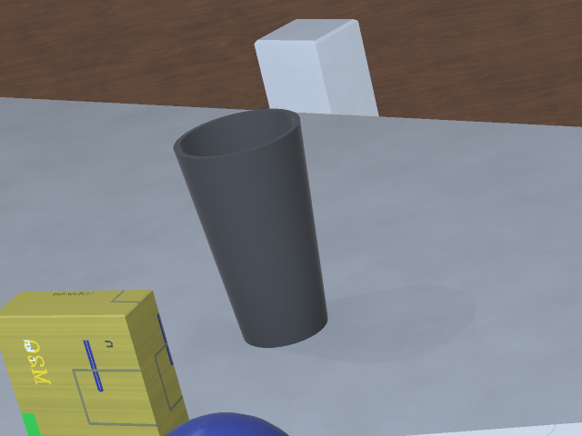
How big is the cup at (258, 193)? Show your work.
Actual span ≈ 12.4 cm
Edge pixels: (229, 114), (311, 336)
Apparent span = √((311 - 229)² + (336 - 114)²) = 237 px
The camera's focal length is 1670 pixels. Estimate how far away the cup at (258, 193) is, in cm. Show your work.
Distance = focal length · actual span / apparent span = 1670 · 12.4 / 237 = 87.4 cm
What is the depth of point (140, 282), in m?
0.99
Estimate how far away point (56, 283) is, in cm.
101.5
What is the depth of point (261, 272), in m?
0.84
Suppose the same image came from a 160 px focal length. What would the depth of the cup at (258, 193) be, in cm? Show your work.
Distance = focal length · actual span / apparent span = 160 · 12.4 / 237 = 8.4 cm
